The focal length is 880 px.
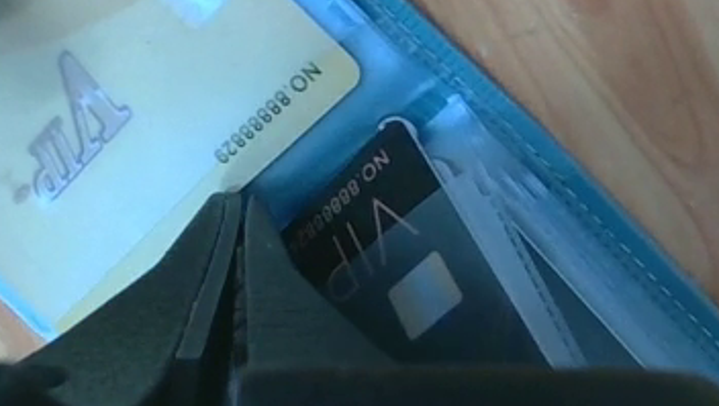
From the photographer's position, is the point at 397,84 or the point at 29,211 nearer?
the point at 397,84

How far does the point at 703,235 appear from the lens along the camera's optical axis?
141 mm

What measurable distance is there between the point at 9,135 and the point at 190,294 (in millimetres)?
71

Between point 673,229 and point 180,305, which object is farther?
point 673,229

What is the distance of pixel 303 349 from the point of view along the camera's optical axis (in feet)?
0.28

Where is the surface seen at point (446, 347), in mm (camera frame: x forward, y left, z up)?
(130, -12, -20)

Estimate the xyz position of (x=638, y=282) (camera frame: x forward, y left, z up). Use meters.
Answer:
(0.139, -0.042, -0.012)

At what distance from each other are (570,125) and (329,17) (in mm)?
40

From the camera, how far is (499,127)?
0.448 ft

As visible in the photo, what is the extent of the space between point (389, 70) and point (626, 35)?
34mm

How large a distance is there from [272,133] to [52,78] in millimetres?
39

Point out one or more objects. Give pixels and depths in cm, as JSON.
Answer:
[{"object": "gold card", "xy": [111, 84], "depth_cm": 14.1}, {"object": "black card", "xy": [397, 268], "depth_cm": 13.4}]

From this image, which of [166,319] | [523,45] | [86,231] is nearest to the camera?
[166,319]

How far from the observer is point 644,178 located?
0.14 meters

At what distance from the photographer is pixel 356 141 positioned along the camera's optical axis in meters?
0.14

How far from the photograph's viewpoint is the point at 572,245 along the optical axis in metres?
0.14

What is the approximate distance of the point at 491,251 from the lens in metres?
0.13

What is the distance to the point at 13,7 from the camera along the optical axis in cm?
13.9
